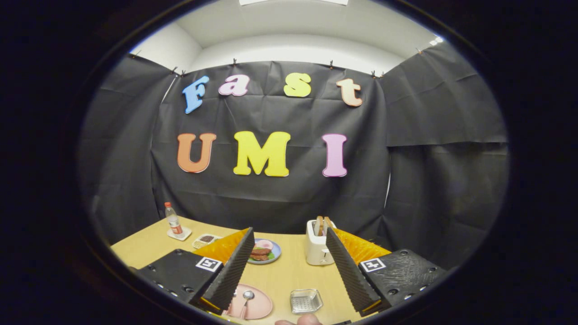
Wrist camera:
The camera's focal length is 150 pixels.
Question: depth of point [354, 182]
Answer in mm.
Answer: Roughly 896 mm from the viewpoint.

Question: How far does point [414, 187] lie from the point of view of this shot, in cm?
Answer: Roughly 59.8 cm.

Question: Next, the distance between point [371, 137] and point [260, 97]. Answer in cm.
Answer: Around 85.9 cm.

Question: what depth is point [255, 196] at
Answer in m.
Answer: That's 0.851 m.

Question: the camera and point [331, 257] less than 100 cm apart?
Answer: yes

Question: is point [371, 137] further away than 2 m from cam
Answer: no

